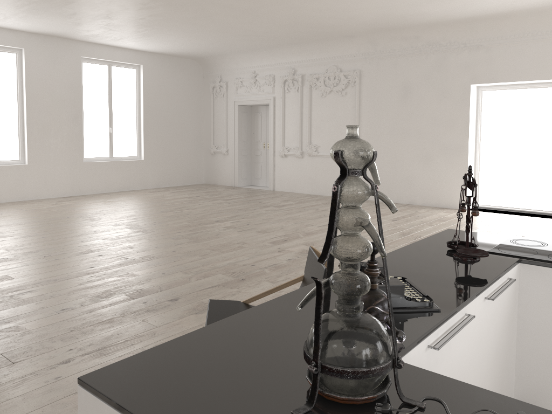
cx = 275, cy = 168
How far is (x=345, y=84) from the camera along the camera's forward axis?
11.6m

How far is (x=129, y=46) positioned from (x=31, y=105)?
9.47 ft

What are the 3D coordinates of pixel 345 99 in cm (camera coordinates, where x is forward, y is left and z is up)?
(1166, -171, 169)

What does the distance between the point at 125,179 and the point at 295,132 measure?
15.6 ft

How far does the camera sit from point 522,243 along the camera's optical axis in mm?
2786

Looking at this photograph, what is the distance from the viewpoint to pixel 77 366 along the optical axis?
312 centimetres

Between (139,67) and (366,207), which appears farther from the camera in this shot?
(139,67)

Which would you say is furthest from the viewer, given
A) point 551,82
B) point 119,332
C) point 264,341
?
point 551,82

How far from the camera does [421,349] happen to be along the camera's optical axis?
150cm

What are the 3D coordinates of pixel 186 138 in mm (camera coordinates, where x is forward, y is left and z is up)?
(14478, 2711, 914)

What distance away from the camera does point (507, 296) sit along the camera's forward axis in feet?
7.58

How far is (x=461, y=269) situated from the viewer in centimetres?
227

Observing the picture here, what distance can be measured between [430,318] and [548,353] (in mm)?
1199

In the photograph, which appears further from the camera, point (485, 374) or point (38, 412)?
point (38, 412)

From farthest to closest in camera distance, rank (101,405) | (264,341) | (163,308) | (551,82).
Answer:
1. (551,82)
2. (163,308)
3. (264,341)
4. (101,405)

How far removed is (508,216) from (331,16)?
5124 mm

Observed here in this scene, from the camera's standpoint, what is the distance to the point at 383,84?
433 inches

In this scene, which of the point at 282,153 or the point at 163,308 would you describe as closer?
the point at 163,308

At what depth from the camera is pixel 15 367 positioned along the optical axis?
309 cm

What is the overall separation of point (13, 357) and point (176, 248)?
321cm

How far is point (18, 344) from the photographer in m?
3.43

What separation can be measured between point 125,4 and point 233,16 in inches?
78.9

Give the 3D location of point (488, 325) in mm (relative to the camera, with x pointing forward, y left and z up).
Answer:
(2075, -924, -681)
